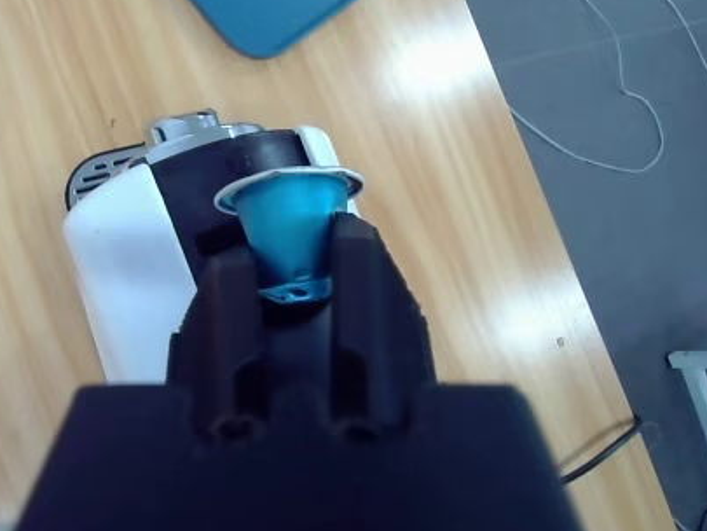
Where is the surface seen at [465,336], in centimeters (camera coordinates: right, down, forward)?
(9.3, 6.0, 45.1)

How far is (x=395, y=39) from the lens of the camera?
0.474 m

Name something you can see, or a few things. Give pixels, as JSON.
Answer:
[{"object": "blue coffee capsule", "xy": [288, 217]}]

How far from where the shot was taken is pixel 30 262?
1.012 ft

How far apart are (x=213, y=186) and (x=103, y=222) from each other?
1.38 inches

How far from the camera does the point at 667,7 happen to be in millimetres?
2098

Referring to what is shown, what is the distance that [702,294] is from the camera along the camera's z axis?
6.188 feet

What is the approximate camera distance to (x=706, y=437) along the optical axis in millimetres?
1753

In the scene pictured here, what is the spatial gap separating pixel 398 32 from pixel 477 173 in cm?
14.7

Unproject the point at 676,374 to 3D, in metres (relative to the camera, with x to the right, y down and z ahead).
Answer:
(1.014, 0.345, 1.755)

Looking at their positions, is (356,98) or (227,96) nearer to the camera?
(227,96)

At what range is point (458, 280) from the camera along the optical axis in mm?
459

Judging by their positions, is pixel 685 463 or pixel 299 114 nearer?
pixel 299 114

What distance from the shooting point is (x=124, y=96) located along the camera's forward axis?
1.160 ft

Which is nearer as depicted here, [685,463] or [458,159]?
[458,159]

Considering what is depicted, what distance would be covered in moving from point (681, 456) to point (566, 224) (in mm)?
797

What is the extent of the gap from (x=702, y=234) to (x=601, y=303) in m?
0.588

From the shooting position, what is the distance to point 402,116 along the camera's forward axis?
46.3 cm
